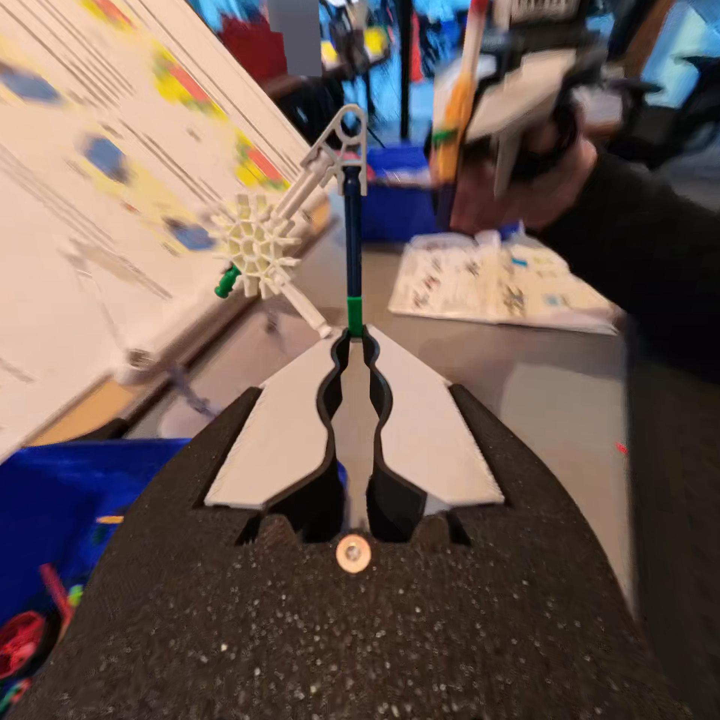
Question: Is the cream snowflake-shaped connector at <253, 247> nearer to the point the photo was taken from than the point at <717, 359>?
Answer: Yes.

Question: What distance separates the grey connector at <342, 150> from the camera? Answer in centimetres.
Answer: Maybe 9.7 cm.

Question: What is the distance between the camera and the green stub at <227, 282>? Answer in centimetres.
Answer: Looks like 11.4 cm.

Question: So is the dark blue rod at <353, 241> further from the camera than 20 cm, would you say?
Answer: No.

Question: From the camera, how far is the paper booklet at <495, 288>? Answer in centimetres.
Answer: 44.0 cm, roughly.

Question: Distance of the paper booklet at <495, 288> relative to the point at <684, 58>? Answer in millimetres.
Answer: It comes to 2262 mm.

